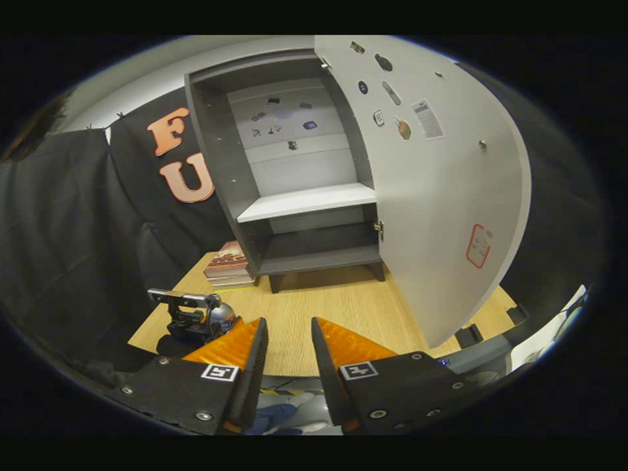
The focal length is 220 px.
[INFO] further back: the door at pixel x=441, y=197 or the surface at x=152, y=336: the surface at x=152, y=336
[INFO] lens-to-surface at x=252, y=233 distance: 659 mm
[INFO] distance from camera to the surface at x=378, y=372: 65 mm
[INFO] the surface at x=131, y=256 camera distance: 924 mm
